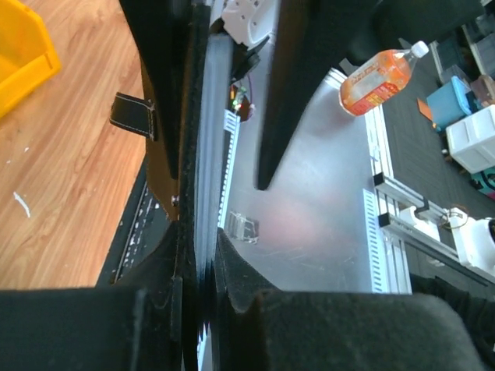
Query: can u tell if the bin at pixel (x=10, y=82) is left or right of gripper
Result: left
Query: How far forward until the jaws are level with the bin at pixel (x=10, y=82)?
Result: 254 millimeters
